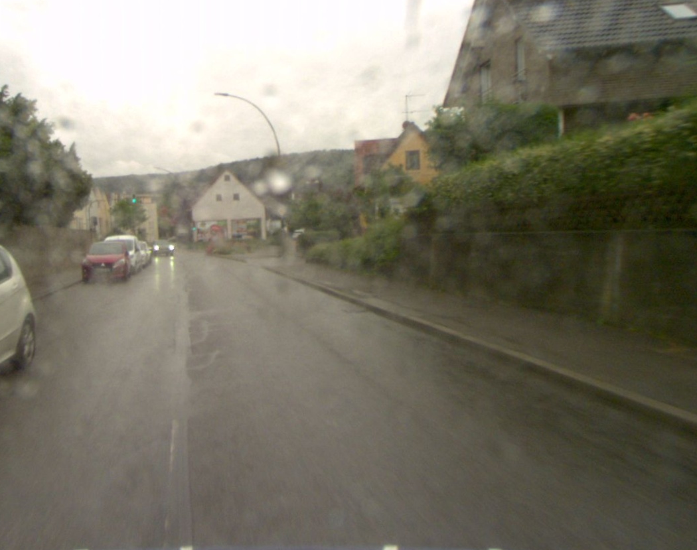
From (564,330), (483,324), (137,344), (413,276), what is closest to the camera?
(137,344)

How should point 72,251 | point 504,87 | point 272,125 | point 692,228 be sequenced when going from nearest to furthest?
point 692,228 < point 504,87 < point 72,251 < point 272,125

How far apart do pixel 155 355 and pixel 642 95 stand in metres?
17.6

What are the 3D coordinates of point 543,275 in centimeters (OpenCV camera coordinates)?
(290, -1, 1091)

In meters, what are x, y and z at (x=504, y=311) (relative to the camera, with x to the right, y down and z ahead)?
(2.55, 0.62, 11.99)

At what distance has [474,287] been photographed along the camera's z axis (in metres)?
13.2

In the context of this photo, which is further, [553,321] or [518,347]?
[553,321]

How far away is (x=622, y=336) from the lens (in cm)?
919

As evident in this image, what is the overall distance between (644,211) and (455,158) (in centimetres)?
716

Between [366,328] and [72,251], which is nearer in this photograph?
[366,328]

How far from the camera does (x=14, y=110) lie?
16.5 meters

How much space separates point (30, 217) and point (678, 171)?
15805 millimetres

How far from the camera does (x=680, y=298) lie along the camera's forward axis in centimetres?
830

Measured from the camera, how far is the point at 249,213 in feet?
241

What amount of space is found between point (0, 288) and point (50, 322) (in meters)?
5.29

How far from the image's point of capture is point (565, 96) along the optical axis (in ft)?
66.6

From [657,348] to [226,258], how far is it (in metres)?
36.9

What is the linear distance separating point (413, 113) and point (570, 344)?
1387 inches

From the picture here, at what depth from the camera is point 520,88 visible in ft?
73.1

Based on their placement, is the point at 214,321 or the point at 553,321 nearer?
the point at 553,321

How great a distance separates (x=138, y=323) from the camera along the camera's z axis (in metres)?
11.1

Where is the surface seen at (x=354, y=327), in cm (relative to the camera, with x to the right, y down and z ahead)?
(-5, 94, 1138)

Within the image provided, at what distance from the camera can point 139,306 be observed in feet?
44.8
